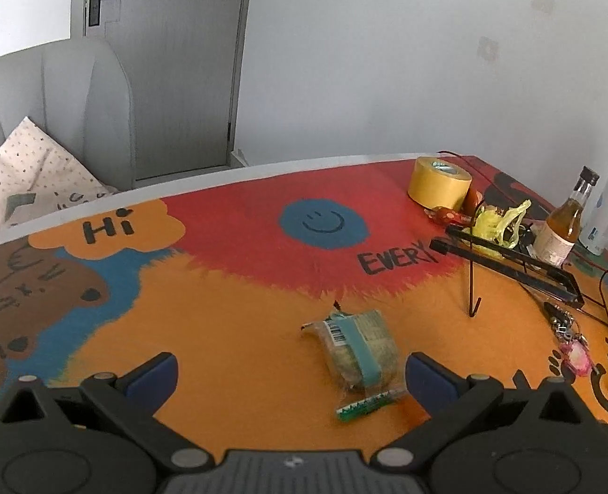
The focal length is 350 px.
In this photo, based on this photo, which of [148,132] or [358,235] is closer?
[358,235]

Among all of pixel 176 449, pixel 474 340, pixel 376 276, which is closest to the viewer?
pixel 176 449

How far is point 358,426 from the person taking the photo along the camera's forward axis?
0.196 meters

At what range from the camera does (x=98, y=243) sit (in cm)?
28.9

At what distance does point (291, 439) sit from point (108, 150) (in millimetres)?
810

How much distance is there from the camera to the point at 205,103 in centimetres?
172.4

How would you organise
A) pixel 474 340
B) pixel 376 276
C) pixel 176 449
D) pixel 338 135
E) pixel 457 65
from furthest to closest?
pixel 338 135 > pixel 457 65 > pixel 376 276 > pixel 474 340 > pixel 176 449

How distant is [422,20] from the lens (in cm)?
77.7

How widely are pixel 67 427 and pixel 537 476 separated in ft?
0.318

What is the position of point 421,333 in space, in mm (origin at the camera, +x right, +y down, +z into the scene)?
(95, 69, 266)

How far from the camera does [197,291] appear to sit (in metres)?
0.264

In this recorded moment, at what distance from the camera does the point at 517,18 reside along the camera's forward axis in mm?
556

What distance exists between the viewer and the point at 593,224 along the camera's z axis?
465mm

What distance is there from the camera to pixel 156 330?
0.228m

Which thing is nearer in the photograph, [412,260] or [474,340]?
[474,340]

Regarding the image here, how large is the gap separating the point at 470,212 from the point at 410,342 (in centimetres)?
24.6

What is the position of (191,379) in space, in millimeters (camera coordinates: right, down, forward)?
(-71, 84, 203)

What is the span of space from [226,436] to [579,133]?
0.797 metres

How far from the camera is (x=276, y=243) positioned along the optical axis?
329 millimetres

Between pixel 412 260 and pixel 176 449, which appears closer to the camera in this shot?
pixel 176 449

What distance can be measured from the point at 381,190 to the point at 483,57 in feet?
1.816

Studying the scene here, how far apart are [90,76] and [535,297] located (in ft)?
3.224

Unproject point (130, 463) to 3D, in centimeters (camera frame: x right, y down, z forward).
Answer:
(-3.2, 4.0, 5.0)
